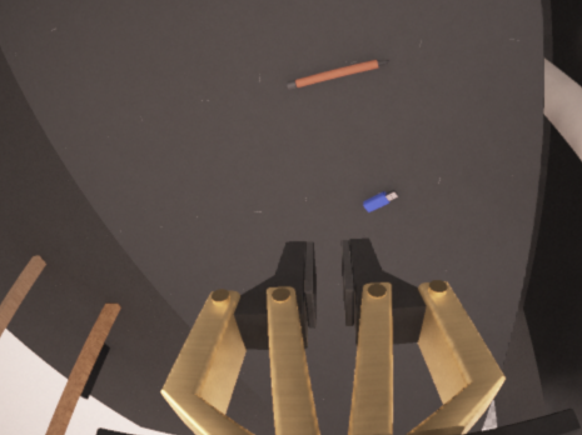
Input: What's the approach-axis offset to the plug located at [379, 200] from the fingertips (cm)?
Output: Approx. 27 centimeters.
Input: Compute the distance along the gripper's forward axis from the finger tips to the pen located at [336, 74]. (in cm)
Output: Approx. 26 centimeters.
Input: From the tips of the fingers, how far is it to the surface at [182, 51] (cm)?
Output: Approx. 32 centimeters.
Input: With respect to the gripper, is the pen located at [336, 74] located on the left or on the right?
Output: Right.
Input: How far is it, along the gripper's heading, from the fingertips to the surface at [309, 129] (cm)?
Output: Approx. 28 centimeters.
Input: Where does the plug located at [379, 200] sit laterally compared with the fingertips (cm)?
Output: 6 centimeters to the right.
